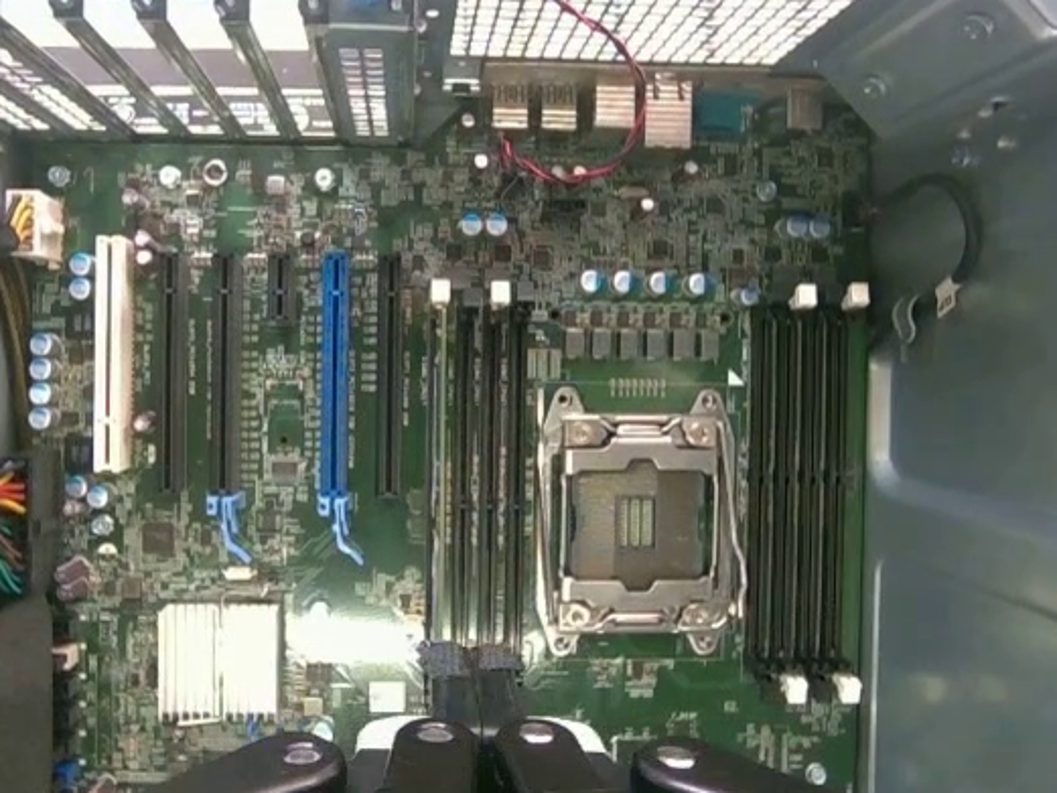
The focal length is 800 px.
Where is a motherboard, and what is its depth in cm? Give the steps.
Pixel: (378, 402)
Edges: (67, 469), (862, 450)
Span in pixels = sqrt((862 - 67)^2 + (469 - 450)^2) = 795 px
Real span ≈ 30.7 cm
Distance = focal length * real span / span in pixels = 800 * 30.7 / 795 = 30.9 cm
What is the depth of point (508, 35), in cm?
25.2
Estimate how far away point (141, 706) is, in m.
0.305
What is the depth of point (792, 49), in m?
0.260
